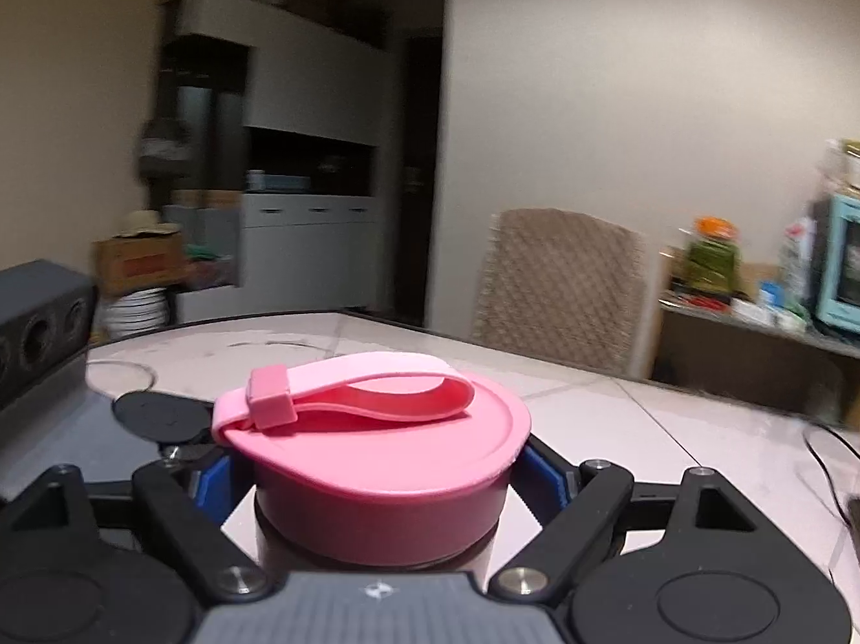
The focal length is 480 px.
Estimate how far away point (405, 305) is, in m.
3.382
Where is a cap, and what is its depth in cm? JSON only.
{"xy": [379, 473], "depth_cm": 11.2}
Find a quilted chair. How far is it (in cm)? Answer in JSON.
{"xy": [560, 279], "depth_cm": 118.8}
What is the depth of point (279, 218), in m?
2.556
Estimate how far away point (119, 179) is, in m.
2.047
